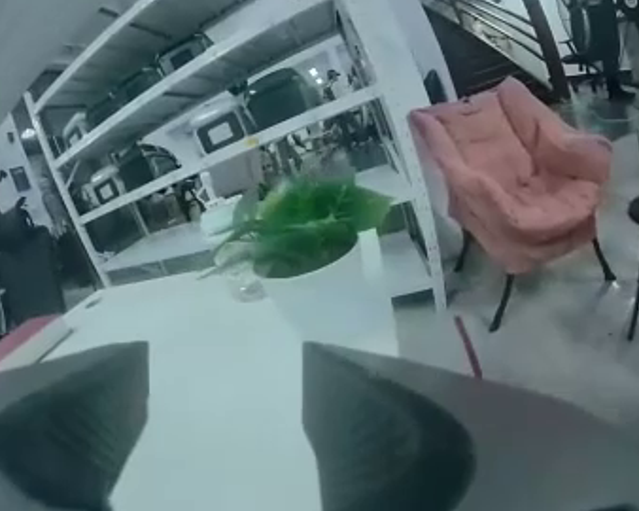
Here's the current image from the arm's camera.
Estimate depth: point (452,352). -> 45.8in, roughly.
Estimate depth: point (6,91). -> 56.2in, roughly.
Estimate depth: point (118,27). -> 33.3in, roughly.
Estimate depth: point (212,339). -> 14.0in, roughly.
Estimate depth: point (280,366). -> 11.3in, roughly.
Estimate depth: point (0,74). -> 48.5in, roughly.
